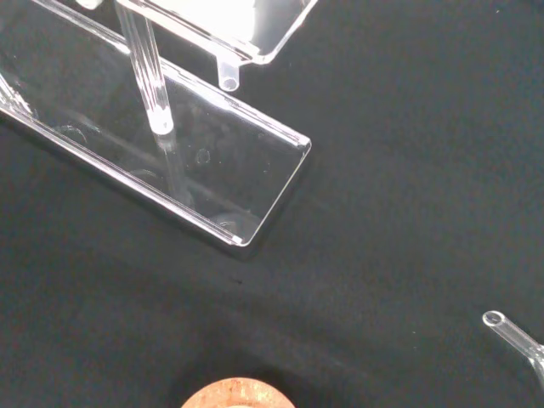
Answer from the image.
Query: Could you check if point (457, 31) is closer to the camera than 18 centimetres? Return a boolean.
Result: false
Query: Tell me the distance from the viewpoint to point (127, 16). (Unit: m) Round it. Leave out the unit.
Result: 0.27
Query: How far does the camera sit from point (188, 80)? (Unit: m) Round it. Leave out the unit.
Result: 0.39
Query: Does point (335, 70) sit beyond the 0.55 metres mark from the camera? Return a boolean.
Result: false
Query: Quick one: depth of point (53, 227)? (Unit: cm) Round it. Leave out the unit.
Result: 34
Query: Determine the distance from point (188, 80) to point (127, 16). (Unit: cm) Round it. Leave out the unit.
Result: 12
